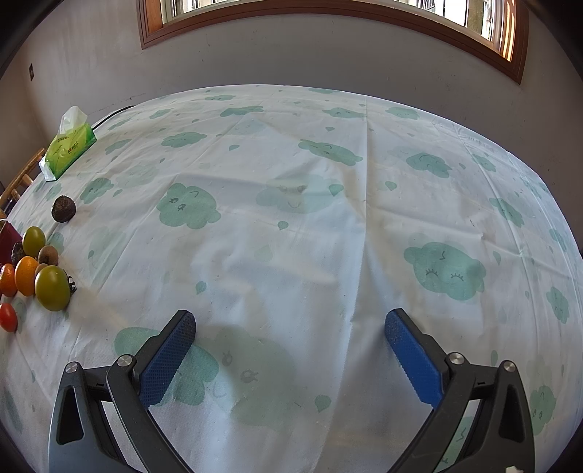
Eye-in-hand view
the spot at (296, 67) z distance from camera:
0.583 meters
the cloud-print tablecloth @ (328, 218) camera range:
0.149 meters
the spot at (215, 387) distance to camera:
0.088 meters
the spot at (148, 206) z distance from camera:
0.164 meters
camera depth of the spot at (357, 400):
0.085 meters
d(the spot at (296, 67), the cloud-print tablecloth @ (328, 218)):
0.737 meters
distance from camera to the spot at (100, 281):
0.121 meters
